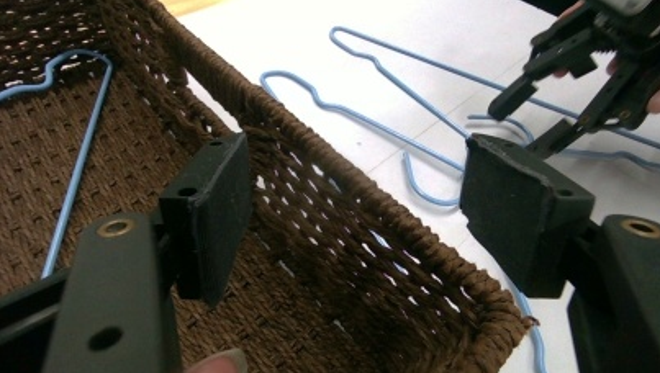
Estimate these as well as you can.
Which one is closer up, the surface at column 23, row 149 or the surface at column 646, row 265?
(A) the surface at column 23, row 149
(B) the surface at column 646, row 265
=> (B) the surface at column 646, row 265
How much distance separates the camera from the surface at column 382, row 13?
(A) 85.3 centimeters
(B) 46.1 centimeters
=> (B) 46.1 centimeters
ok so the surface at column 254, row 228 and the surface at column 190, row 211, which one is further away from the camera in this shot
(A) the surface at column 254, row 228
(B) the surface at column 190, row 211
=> (A) the surface at column 254, row 228
